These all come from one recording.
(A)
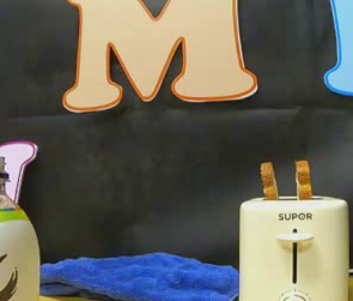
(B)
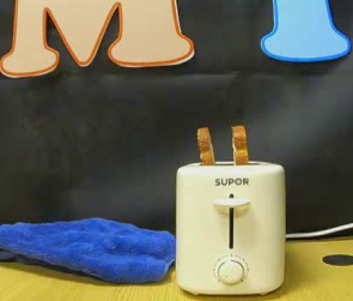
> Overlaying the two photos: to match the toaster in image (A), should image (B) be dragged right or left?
Right
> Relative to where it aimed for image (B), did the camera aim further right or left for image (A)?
Left
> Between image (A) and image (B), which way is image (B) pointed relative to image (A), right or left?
Right
